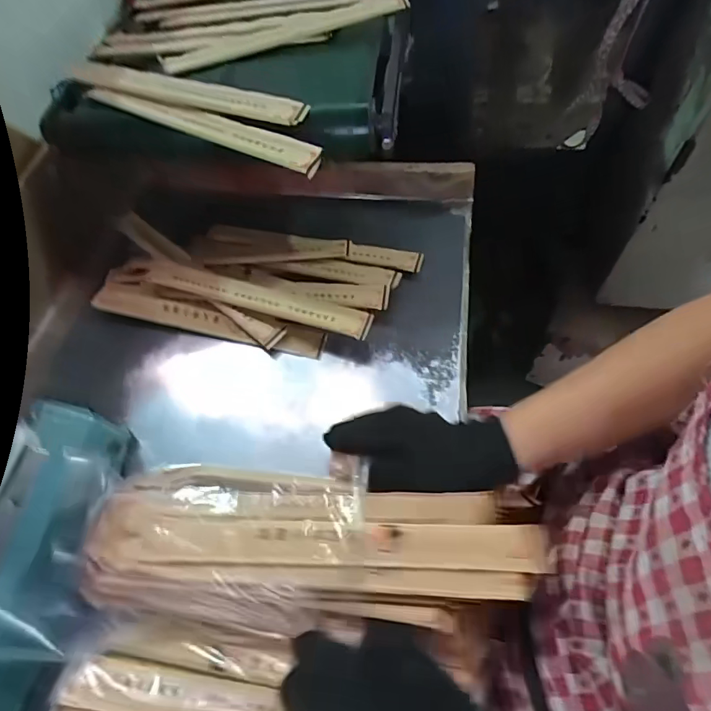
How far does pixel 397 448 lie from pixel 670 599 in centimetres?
18.8

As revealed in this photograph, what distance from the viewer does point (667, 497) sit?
212 millimetres

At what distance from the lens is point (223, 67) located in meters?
0.493

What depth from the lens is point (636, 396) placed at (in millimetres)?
309

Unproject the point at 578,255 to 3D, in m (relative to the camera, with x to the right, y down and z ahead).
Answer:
(0.486, -0.218, 1.007)

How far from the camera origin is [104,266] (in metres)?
0.561

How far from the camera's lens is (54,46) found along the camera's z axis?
75.8 cm

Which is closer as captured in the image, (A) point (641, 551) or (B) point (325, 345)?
(A) point (641, 551)

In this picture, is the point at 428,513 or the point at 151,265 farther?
the point at 151,265

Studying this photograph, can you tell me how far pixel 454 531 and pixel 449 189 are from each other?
1.329 ft

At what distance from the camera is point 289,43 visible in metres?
0.482

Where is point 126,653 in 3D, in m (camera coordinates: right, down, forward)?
(-0.160, 0.208, 0.323)

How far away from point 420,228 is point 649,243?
1.307ft

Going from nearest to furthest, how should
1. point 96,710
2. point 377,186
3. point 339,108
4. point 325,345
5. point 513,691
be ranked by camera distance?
point 96,710, point 513,691, point 339,108, point 325,345, point 377,186

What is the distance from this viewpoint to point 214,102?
0.432 meters

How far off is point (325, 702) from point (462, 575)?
10.9 cm

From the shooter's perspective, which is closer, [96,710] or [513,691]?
[96,710]

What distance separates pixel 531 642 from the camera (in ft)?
1.053

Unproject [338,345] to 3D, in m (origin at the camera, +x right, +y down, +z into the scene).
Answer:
(-0.018, -0.010, 0.486)

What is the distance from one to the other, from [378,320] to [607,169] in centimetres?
64.7

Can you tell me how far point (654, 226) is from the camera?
689 millimetres

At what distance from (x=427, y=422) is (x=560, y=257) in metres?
0.797

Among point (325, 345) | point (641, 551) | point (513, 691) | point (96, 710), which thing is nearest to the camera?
point (641, 551)
